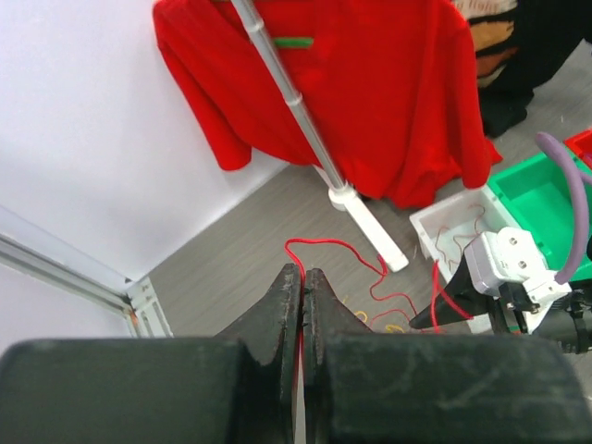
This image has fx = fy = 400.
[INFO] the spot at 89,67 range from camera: 56 centimetres.
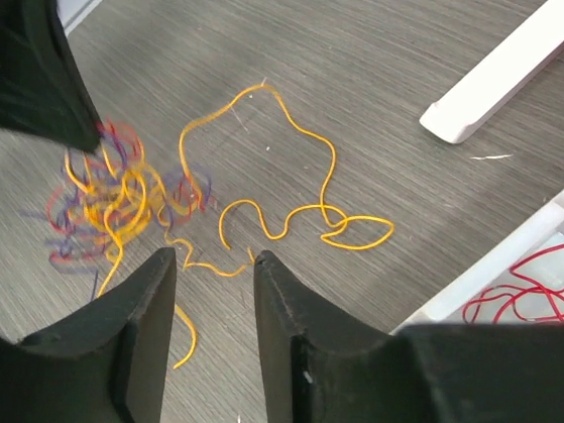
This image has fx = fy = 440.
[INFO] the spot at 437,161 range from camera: 33 centimetres.
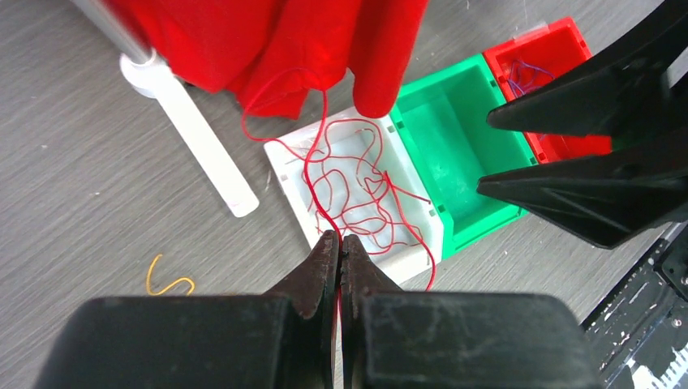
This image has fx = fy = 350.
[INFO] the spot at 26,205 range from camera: 35 centimetres.
